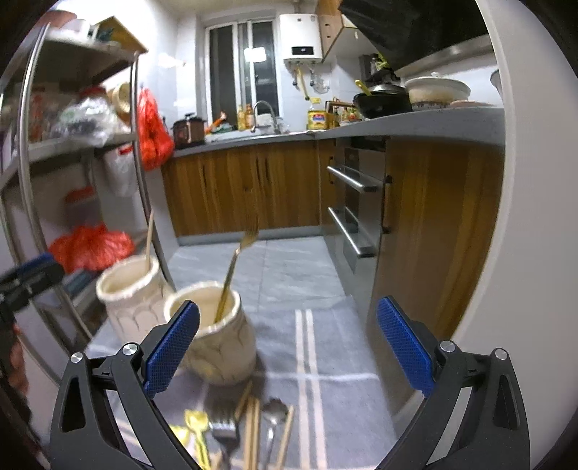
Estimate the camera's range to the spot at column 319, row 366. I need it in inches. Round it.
about 9 inches
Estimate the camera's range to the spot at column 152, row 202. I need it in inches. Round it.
about 54 inches
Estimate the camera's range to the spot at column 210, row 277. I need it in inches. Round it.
about 52 inches
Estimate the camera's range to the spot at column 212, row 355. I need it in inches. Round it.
about 7 inches
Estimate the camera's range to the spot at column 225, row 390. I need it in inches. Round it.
about 8 inches
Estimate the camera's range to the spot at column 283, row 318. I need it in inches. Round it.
about 12 inches
